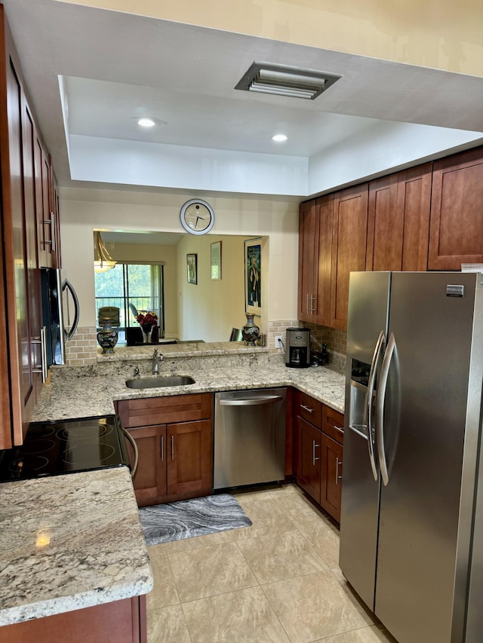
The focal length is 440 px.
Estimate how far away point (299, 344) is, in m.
3.811
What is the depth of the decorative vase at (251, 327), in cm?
397.9
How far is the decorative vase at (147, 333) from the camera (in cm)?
500.0
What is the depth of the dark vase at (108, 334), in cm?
352.1
